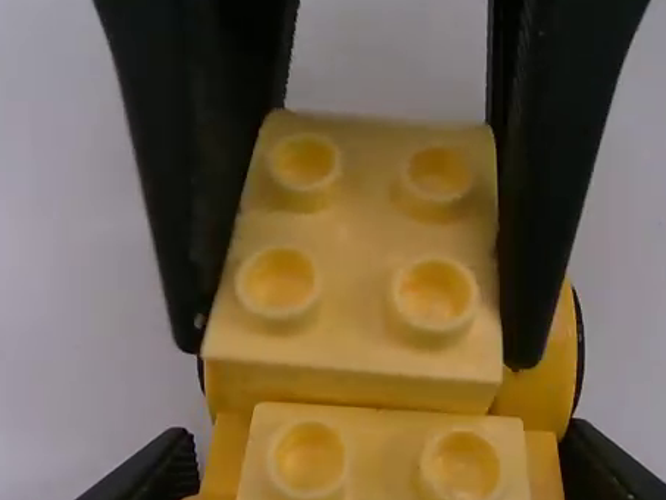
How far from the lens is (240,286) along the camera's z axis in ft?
0.216

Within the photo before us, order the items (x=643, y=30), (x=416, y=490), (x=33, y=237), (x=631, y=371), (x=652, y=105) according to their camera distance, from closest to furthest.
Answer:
(x=416, y=490) < (x=631, y=371) < (x=33, y=237) < (x=652, y=105) < (x=643, y=30)

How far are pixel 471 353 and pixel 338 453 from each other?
18 mm

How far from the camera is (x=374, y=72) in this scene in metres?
0.175

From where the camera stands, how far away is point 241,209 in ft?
0.236

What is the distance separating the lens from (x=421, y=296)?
65 millimetres

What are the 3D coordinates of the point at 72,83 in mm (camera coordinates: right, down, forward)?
(-78, -50, 176)

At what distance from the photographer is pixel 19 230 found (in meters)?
0.141

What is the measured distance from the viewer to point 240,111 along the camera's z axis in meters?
0.074

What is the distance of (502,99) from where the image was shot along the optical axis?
8.4 cm

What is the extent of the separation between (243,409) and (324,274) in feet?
0.066

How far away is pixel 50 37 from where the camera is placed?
19.2 cm

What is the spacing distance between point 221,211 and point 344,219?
0.015m

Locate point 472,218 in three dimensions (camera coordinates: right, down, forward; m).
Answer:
(0.017, -0.004, 0.069)

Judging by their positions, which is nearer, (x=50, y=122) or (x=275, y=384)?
(x=275, y=384)

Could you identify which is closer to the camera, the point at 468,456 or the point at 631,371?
the point at 468,456

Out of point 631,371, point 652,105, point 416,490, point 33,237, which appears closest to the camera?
point 416,490

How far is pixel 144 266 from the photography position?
132mm

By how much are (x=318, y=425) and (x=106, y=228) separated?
0.097 m

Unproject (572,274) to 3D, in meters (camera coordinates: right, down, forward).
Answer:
(0.054, 0.005, 0.126)

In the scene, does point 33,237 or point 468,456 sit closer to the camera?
point 468,456

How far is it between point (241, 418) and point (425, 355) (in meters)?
0.026
